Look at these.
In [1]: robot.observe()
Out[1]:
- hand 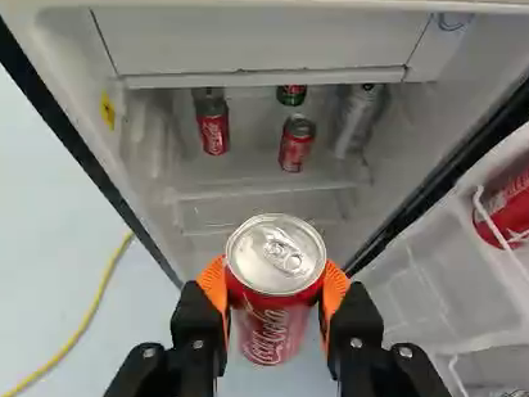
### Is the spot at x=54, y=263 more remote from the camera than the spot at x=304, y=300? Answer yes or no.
yes

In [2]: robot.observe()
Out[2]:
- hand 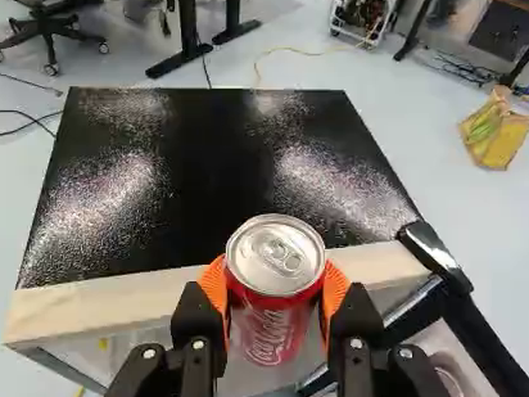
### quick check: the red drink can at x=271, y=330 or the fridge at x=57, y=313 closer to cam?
red drink can

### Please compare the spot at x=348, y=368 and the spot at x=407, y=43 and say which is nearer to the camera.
spot at x=348, y=368

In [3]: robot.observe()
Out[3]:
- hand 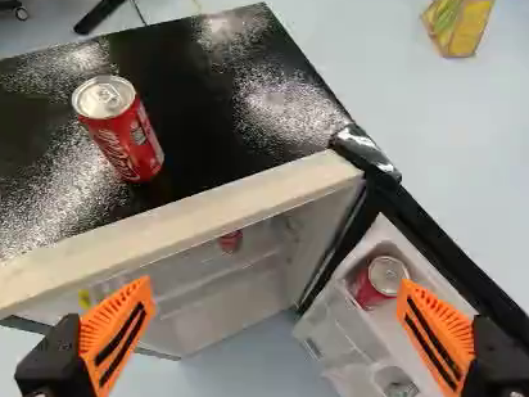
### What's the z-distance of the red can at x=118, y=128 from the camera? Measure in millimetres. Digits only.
299

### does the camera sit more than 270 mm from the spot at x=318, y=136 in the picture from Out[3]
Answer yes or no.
yes

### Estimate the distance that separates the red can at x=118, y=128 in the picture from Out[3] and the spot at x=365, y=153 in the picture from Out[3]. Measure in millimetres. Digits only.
275

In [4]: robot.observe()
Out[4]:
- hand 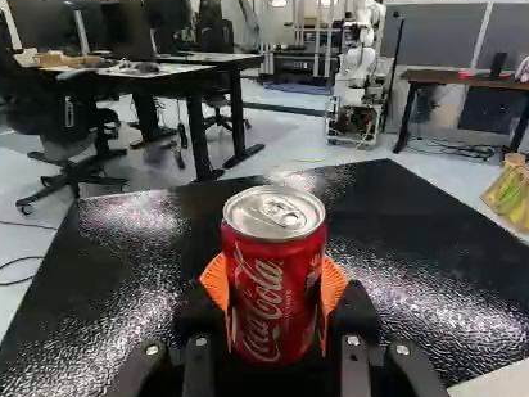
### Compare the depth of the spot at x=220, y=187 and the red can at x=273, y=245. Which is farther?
spot at x=220, y=187

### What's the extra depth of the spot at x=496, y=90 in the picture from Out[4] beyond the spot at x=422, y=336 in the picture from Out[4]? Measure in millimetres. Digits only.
2497

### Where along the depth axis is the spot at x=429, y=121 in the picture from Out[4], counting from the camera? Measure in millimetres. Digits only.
3124

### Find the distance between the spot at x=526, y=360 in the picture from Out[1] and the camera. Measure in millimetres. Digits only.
295

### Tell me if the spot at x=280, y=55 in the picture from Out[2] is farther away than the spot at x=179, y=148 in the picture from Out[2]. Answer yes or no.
yes

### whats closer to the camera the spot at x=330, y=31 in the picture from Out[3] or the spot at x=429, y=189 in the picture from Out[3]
spot at x=429, y=189 in the picture from Out[3]

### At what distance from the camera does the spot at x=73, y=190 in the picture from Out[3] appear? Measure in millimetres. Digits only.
367

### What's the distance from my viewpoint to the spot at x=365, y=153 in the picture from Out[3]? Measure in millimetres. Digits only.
382

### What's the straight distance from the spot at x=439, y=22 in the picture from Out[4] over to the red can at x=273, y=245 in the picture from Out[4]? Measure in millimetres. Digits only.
3460

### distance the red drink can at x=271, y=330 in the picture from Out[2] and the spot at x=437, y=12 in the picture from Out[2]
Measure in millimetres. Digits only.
3601

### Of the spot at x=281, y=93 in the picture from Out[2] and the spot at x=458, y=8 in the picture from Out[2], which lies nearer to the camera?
spot at x=281, y=93 in the picture from Out[2]

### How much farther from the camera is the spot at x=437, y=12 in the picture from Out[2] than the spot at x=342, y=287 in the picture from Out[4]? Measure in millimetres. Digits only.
2710

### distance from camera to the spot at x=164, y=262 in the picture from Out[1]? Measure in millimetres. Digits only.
613

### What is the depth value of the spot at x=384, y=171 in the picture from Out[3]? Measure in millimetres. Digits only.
369

